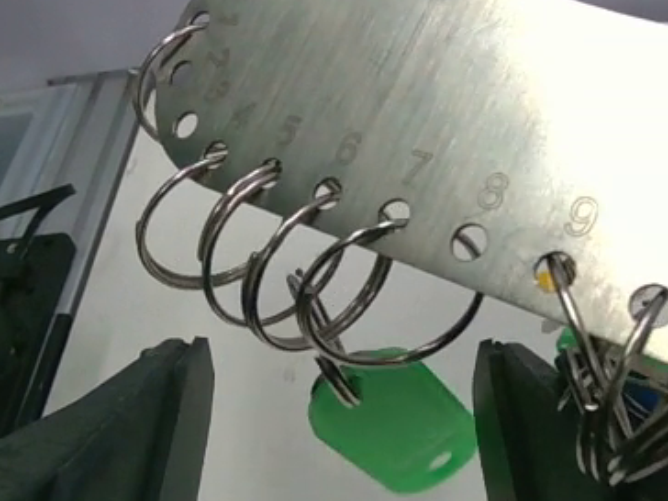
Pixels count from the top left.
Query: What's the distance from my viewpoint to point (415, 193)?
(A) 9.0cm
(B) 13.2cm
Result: A
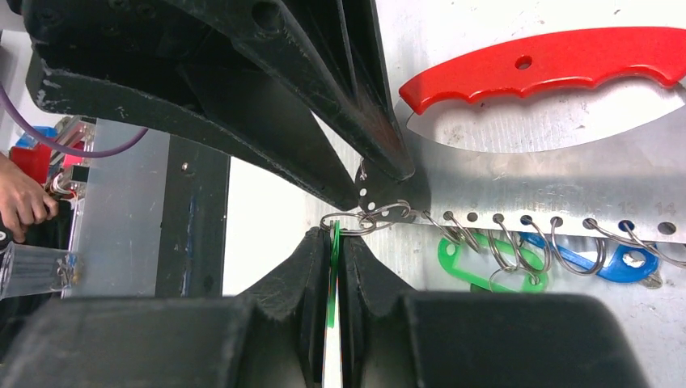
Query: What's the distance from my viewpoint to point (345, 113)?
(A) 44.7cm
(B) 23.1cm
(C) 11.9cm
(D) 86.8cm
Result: C
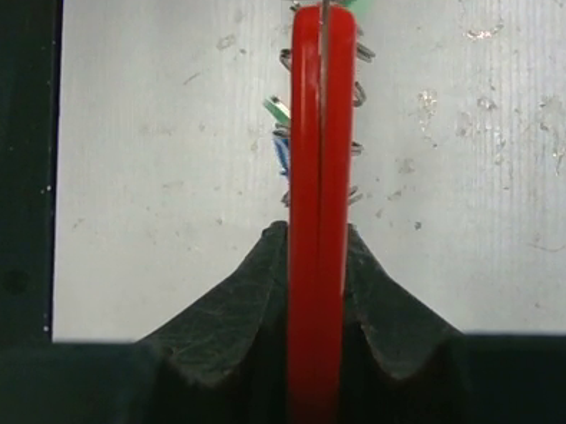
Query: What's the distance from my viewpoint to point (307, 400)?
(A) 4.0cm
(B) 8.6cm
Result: B
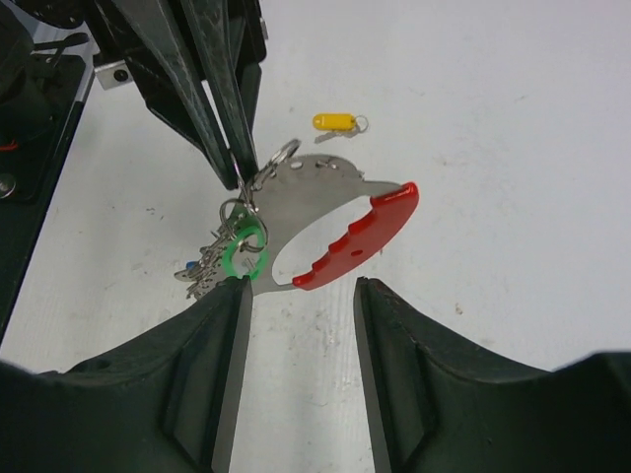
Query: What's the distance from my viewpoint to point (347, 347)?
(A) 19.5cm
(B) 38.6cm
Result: B
